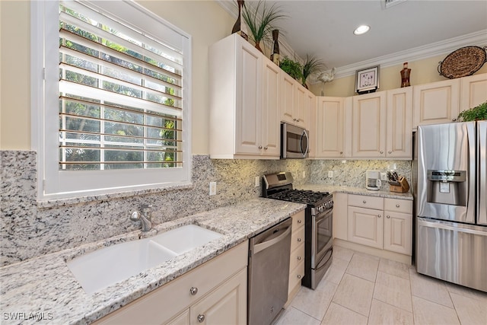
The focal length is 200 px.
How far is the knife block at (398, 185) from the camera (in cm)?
282.0
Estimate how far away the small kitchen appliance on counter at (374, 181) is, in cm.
309.8
